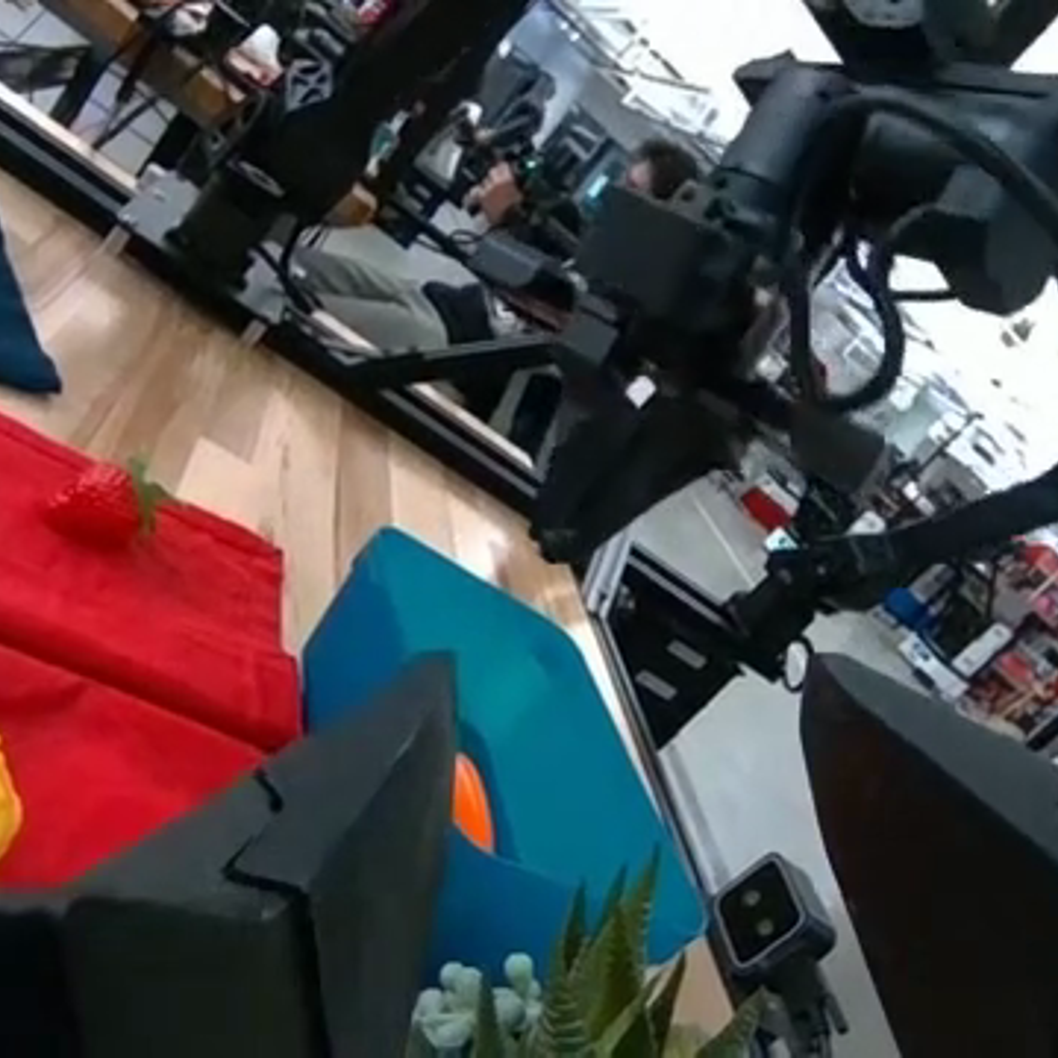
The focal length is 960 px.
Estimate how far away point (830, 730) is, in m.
0.098
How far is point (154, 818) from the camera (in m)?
0.295
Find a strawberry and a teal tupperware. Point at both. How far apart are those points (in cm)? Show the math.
Strawberry: at (101, 501), depth ~ 38.5 cm
Teal tupperware: at (498, 692), depth ~ 48.6 cm
Gap in the image plane ~ 18.0 cm
Depth gap = 48.6 - 38.5 = 10.1 cm
Total distance = sqrt(gap in the image plane**2 + depth gap**2) = sqrt(18.0**2 + 10.1**2) = 20.6 cm
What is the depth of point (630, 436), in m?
0.369
